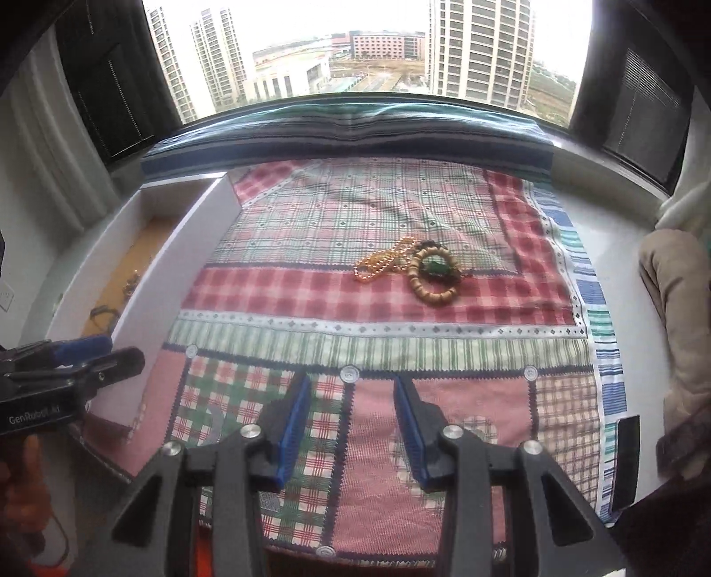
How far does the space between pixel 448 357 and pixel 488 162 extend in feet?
1.667

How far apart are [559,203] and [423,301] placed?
18.66 inches

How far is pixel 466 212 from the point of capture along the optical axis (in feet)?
1.540

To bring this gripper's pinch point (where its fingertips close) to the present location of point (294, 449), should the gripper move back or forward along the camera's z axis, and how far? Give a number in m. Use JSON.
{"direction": "back", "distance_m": 0.046}

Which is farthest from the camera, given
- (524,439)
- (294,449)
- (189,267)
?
(189,267)

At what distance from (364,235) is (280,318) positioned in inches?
7.76

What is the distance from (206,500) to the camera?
0.804ft

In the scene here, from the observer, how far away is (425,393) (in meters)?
0.309

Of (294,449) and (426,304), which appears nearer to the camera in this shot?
(294,449)

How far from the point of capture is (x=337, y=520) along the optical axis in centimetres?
23.9

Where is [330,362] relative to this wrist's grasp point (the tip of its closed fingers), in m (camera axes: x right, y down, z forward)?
(-0.026, 0.034, 0.211)

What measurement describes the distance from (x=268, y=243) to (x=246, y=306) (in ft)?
0.430

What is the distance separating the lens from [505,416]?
0.282 m

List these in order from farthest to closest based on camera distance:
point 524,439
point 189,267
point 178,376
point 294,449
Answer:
point 189,267
point 178,376
point 524,439
point 294,449

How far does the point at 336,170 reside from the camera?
554 mm

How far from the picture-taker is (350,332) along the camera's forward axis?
14.29 inches

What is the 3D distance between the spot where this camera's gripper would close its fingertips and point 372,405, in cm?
19.7

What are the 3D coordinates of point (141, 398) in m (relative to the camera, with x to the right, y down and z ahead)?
(-0.334, 0.147, 0.323)

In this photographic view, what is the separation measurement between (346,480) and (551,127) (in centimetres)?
93.1

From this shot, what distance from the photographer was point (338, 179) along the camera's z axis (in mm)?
541

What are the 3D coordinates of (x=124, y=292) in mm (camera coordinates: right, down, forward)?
(-484, -31, 436)

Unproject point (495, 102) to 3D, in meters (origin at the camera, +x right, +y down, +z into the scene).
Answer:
(0.401, -0.568, 0.516)

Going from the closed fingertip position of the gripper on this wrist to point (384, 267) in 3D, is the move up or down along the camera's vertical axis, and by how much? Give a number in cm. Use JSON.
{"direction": "up", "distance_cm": 9.5}

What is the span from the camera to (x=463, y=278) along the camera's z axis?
38.8 cm

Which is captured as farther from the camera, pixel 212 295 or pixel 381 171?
pixel 381 171

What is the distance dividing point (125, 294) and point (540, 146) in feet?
3.257

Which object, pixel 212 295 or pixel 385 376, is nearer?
pixel 385 376
